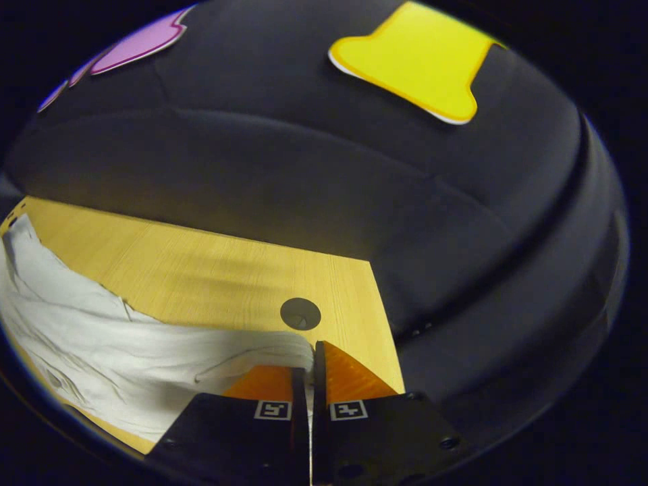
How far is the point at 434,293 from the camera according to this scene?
422mm

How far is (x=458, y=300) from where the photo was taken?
37.9cm

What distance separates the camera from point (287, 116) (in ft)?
0.64

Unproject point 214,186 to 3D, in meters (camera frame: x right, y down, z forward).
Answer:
(-0.160, -0.096, 0.279)

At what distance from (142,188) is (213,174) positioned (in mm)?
151

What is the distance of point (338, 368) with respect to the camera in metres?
0.10

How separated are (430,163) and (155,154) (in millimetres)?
379

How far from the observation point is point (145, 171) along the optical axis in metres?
0.23

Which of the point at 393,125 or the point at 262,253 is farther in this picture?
the point at 262,253

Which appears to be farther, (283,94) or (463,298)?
(463,298)

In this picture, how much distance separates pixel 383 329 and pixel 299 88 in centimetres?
40.9

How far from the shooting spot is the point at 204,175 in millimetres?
260

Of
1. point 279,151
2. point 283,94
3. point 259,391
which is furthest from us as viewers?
point 279,151

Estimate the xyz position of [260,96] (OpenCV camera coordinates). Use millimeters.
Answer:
(-64, -179, 172)

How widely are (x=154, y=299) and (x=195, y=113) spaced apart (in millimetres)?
285

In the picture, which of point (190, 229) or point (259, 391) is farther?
point (190, 229)

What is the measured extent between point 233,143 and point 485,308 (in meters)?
0.53

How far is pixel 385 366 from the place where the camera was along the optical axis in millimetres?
268

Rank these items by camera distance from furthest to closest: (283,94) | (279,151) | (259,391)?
1. (279,151)
2. (283,94)
3. (259,391)

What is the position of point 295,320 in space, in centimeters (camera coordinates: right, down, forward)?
(-4.0, 12.8, 29.4)

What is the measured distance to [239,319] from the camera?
0.26 m

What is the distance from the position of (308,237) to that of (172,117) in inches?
12.44

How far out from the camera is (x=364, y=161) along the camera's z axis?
24.9cm
